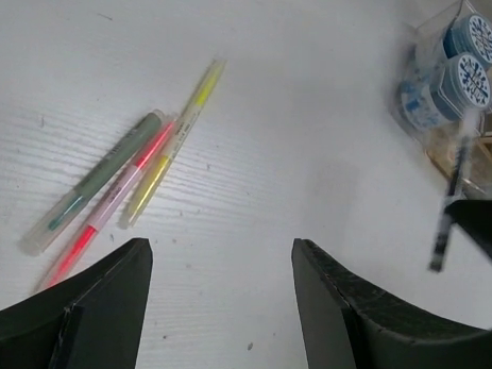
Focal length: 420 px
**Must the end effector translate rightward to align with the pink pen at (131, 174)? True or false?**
False

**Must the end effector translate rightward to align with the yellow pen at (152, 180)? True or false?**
False

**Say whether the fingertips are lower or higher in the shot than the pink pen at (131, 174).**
Lower

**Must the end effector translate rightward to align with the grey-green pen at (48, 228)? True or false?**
False

